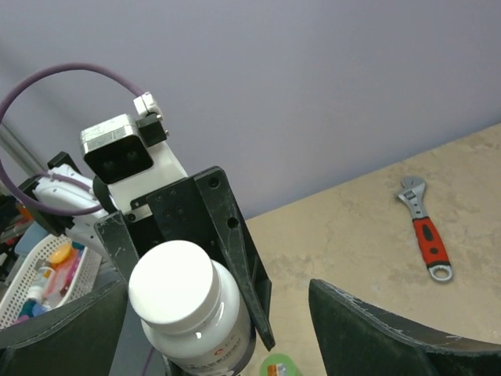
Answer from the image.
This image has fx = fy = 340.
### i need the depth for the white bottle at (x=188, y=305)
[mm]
I'd say 139 mm.

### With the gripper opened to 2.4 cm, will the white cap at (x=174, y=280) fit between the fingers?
no

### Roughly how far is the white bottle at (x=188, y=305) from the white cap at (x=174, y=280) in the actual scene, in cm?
Just about 1.3 cm.

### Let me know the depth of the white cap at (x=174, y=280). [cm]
The depth is 14.7 cm.

